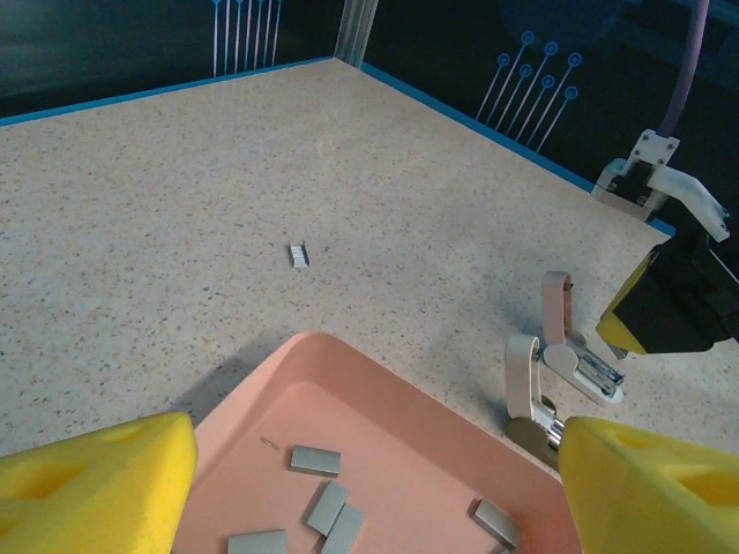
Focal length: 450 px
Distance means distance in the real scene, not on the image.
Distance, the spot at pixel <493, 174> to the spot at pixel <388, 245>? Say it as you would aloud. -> Ten inches
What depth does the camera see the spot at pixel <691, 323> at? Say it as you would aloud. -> Eleven inches
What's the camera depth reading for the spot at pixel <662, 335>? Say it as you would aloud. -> Eleven inches
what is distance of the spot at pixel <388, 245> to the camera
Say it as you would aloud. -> Sixteen inches
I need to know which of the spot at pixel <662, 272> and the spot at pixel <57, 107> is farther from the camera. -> The spot at pixel <57, 107>
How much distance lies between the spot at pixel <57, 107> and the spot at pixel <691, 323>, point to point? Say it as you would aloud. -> Twenty-two inches
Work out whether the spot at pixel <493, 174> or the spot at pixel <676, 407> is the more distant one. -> The spot at pixel <493, 174>
